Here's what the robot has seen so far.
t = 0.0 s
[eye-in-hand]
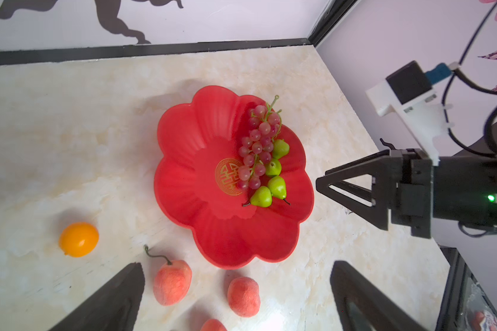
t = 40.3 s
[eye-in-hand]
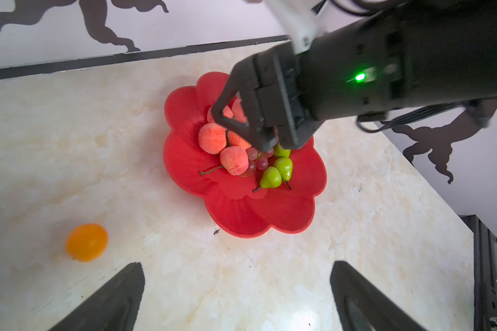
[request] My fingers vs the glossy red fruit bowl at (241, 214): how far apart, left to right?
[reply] Right: 0.010 m.
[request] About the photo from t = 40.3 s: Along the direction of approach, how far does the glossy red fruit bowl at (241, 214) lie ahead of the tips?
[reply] 0.143 m.
